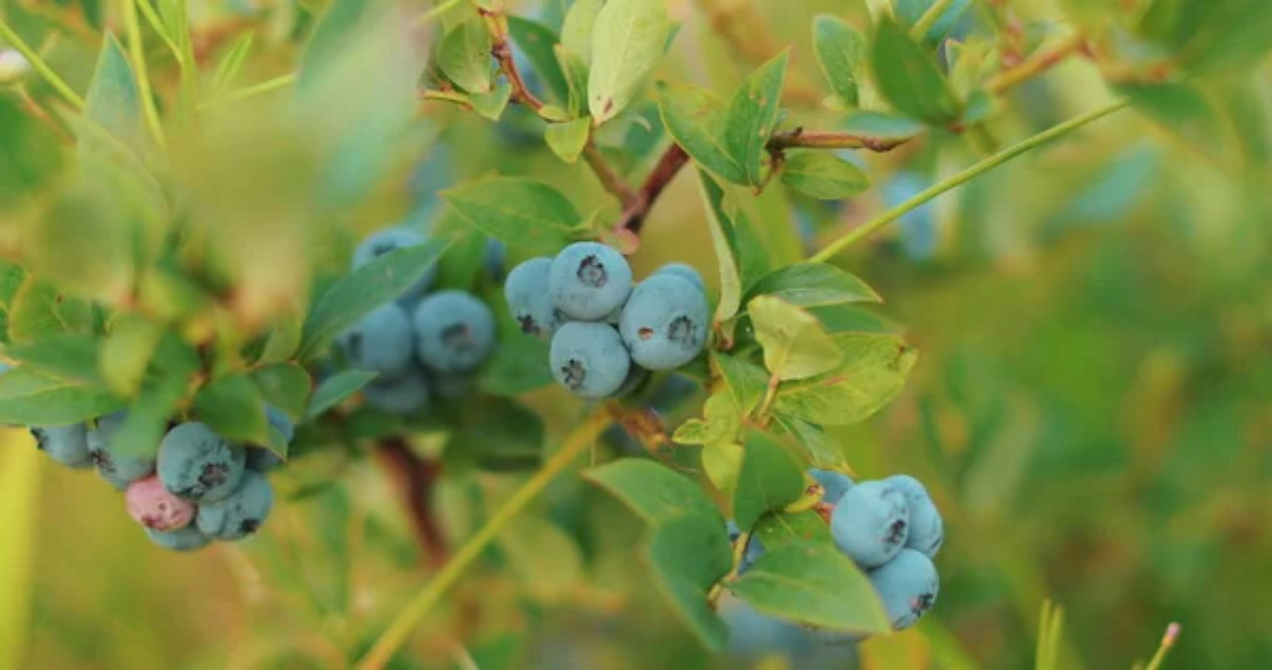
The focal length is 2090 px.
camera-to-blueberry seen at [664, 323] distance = 31.2cm.
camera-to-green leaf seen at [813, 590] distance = 28.2cm.
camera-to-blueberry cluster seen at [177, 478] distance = 31.0cm.
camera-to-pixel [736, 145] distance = 31.3cm.
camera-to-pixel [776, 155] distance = 32.2cm.
